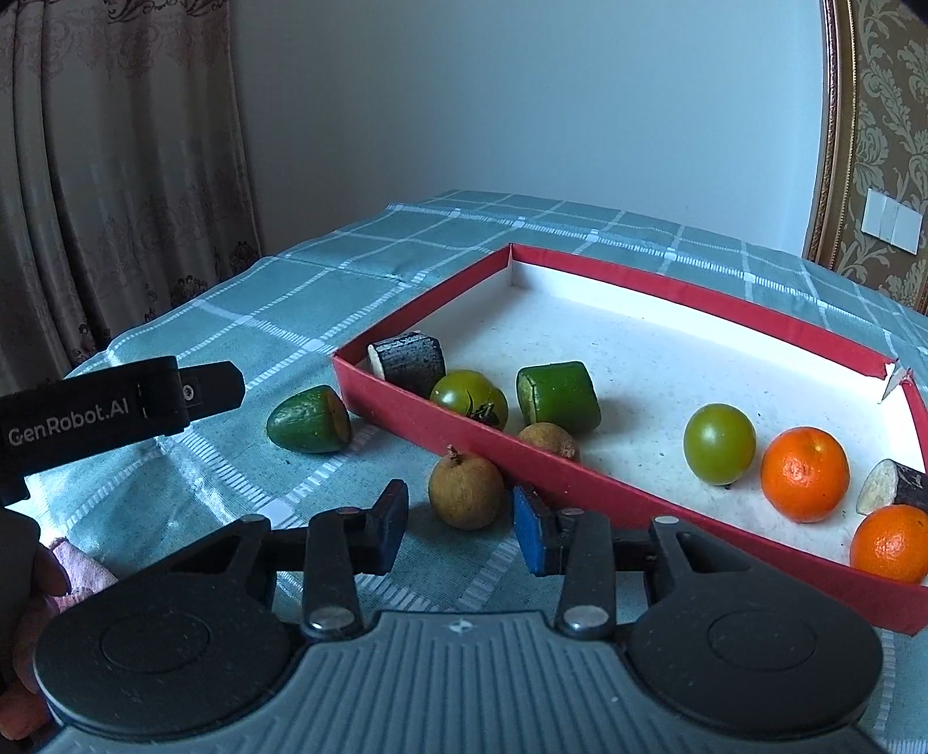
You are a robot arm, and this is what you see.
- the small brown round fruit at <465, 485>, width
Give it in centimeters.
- Just about 2.9 centimeters.
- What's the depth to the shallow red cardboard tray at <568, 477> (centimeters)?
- It's about 14.7 centimeters away.
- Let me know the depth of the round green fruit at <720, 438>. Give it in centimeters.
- About 15.4 centimeters from the camera.
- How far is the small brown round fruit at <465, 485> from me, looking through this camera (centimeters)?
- I'd say 15.1 centimeters.
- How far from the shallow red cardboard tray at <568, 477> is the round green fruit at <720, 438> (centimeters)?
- Straight line: 7.0 centimeters.
